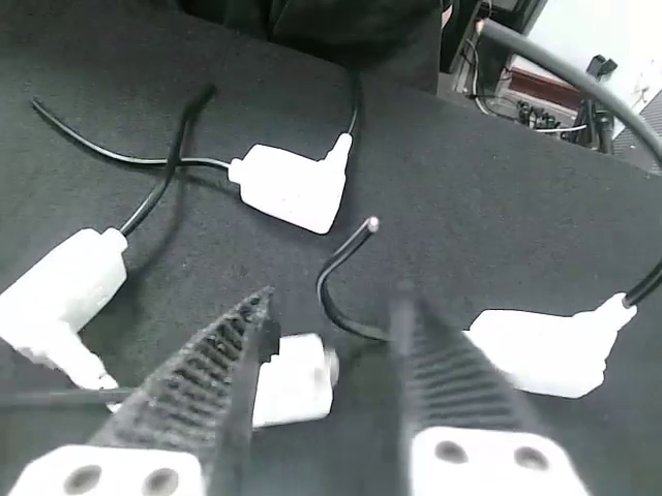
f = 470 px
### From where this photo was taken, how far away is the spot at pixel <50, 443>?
17.0 centimeters

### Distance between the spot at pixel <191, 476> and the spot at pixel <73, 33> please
32.7 centimeters

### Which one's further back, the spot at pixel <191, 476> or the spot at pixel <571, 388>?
the spot at pixel <571, 388>

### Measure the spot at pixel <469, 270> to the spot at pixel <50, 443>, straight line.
19.6 centimeters

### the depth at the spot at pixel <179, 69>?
30.2 centimeters

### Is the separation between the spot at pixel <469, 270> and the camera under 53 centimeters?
yes

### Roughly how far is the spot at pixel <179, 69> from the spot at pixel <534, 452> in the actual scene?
29.6 centimeters

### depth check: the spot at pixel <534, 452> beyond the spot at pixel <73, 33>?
no

